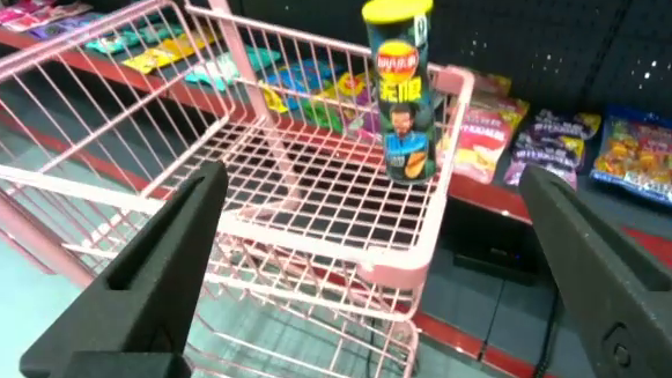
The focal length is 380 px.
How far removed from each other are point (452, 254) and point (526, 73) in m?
0.465

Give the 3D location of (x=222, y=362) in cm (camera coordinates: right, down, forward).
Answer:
(-27.0, 41.6, 90.4)

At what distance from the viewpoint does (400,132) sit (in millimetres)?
415

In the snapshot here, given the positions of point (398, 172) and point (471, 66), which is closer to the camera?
point (398, 172)

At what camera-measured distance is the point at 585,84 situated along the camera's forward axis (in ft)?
2.318

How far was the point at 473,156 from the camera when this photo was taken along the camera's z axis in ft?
2.078

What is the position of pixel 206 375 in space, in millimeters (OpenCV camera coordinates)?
(-301, 436, 882)

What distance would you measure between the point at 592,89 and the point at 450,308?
0.553m

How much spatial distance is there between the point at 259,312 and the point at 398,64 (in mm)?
804

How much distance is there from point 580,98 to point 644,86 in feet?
0.335

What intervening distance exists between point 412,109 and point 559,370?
71.6 cm

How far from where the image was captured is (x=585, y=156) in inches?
24.87

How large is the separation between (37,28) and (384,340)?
4.583 feet

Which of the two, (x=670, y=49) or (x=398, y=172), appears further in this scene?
(x=670, y=49)

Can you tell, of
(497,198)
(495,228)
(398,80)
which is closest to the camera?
(398,80)

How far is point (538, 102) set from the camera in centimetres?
77.1

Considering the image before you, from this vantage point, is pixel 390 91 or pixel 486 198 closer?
pixel 390 91

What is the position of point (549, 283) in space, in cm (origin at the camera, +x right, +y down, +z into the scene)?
(52.7, 23.3, 89.9)

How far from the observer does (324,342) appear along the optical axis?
923 millimetres

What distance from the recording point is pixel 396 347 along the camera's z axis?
0.850 meters

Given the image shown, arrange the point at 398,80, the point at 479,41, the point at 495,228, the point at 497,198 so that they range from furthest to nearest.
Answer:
1. the point at 495,228
2. the point at 479,41
3. the point at 497,198
4. the point at 398,80

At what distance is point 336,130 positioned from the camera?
0.719 metres

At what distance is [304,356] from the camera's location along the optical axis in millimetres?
903
